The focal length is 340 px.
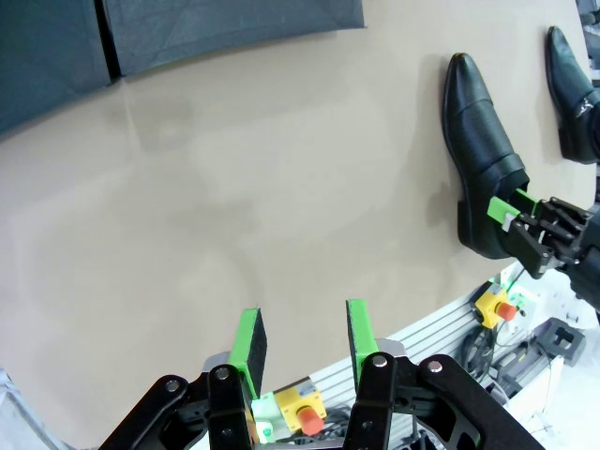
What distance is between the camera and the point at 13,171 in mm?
239

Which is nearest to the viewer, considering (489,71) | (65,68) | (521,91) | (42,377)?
(65,68)

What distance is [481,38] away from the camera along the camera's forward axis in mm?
394

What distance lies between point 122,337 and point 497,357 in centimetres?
95.1

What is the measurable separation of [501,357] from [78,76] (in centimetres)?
110.8

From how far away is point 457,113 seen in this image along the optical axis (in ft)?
1.22

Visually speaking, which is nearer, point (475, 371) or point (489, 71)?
point (489, 71)

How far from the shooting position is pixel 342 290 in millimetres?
404

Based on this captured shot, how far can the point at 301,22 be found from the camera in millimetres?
248

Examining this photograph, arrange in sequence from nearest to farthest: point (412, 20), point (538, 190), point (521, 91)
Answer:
point (412, 20) → point (521, 91) → point (538, 190)

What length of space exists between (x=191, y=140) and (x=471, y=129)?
1.051ft

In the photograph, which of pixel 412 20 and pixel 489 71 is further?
pixel 489 71

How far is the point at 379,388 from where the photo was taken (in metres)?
0.09

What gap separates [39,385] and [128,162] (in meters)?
0.29

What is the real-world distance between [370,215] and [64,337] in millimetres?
378

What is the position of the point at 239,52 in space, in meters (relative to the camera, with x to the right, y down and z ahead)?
(-0.060, -0.173, 0.295)

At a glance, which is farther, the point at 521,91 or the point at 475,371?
the point at 475,371

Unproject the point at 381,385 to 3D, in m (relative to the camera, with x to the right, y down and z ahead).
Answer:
(0.023, 0.044, 0.088)

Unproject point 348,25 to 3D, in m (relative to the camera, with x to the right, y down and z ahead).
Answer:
(0.042, -0.184, 0.264)

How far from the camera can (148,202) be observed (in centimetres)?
30.0

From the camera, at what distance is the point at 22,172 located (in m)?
0.24

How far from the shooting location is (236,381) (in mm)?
96

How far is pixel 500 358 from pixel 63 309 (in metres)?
1.04
